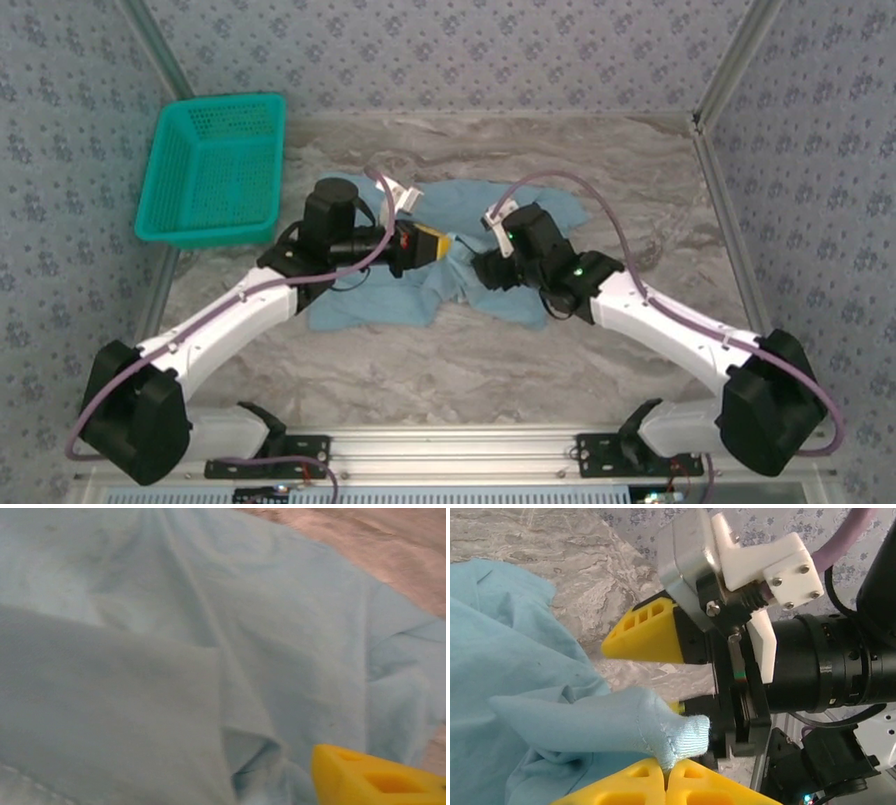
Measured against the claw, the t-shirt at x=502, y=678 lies left.
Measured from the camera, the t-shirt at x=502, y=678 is 30.6 centimetres away.
